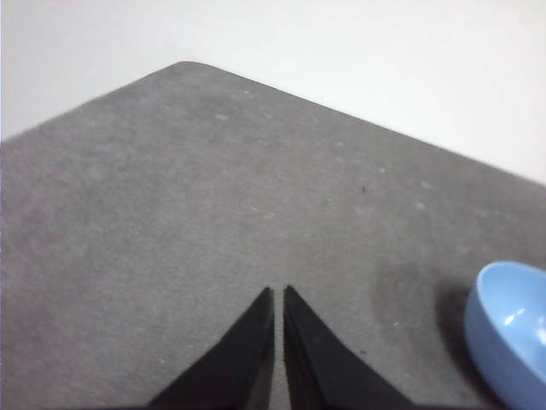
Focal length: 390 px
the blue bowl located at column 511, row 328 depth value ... 0.314 meters
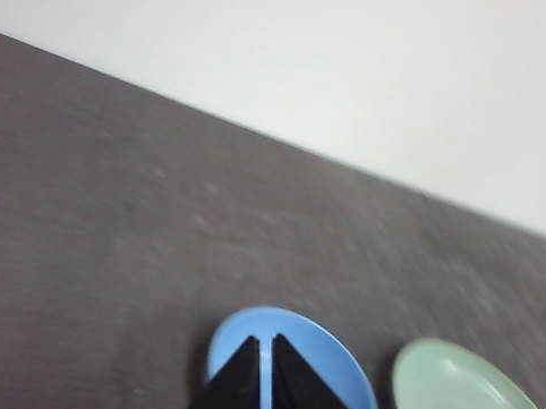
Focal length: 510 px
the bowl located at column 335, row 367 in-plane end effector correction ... 0.055 meters right, then 0.184 meters down
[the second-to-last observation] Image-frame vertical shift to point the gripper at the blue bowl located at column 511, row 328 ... down
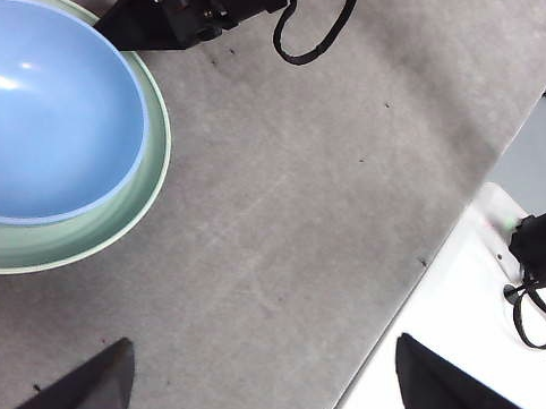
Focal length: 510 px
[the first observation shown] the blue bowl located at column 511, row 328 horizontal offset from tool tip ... 0.186 meters right
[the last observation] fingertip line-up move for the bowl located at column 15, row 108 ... 0.157 meters left, then 0.028 meters up
